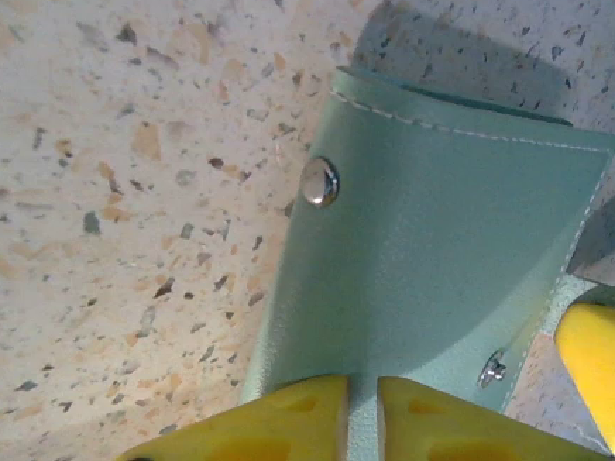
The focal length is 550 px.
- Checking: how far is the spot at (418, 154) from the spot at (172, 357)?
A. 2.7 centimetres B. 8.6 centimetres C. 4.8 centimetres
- C
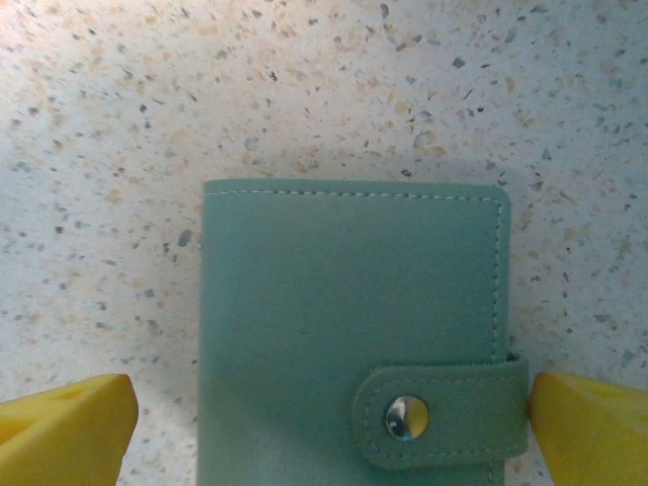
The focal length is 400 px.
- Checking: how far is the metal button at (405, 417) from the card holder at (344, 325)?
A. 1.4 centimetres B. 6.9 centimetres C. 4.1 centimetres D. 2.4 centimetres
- D
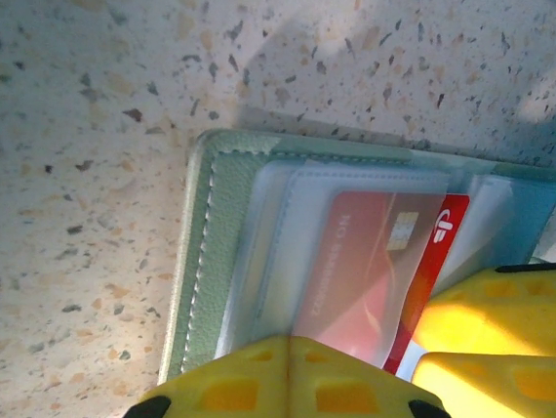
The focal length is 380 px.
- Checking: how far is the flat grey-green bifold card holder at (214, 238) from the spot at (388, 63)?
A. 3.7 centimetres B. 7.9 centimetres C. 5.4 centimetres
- C
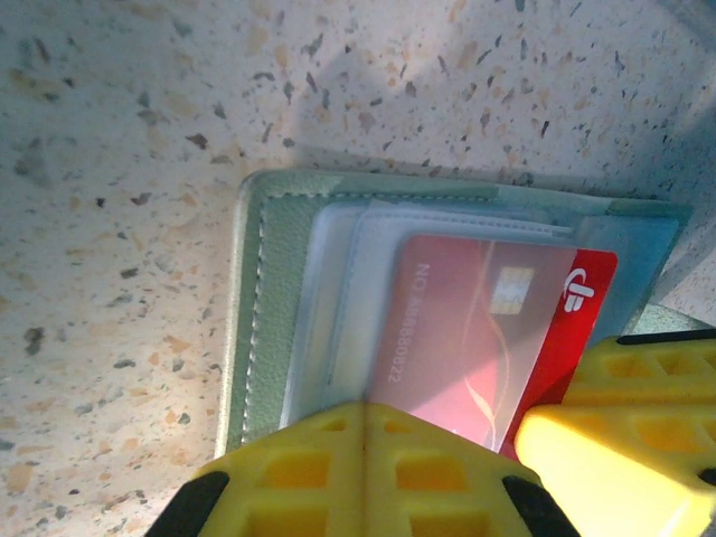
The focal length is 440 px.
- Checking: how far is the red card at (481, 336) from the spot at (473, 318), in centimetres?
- 0.6 centimetres
